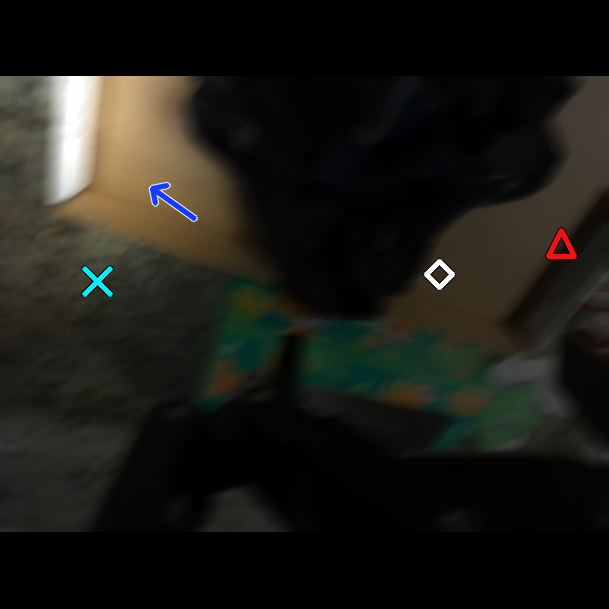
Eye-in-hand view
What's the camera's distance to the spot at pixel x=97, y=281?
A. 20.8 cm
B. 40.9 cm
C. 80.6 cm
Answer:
B
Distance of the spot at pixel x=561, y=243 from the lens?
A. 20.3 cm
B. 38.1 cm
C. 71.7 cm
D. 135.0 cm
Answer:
B
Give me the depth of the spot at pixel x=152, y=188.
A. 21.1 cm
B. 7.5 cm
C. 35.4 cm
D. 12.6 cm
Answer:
C
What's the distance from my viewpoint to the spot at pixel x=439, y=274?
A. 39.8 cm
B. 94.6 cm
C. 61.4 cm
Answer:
A
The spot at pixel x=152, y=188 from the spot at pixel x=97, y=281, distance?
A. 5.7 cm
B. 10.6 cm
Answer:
B
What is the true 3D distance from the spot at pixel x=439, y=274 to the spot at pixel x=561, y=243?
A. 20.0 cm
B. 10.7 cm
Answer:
B
